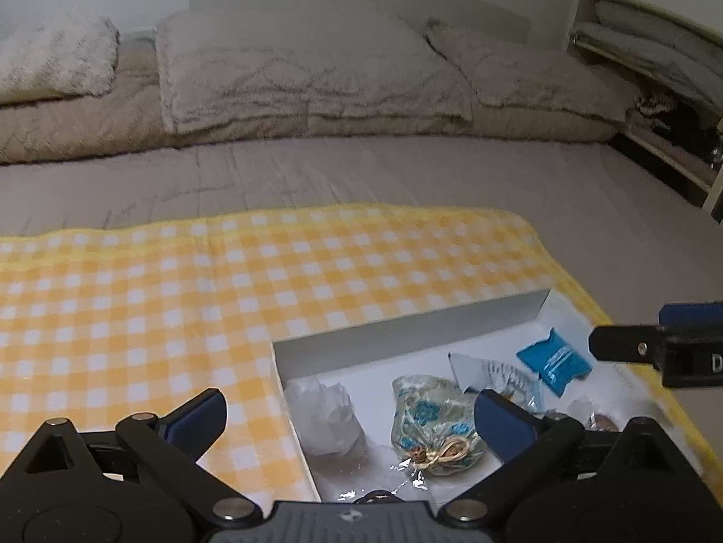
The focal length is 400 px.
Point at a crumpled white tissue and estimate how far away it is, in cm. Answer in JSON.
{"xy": [325, 415], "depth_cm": 24.4}
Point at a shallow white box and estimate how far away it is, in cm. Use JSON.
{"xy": [404, 333], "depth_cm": 35.1}
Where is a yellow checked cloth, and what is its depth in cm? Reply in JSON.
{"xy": [140, 296], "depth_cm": 37.3}
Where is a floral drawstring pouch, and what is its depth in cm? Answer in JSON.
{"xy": [434, 423], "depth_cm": 27.0}
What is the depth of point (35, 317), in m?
0.32
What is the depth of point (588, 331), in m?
0.37
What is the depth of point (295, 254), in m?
0.46
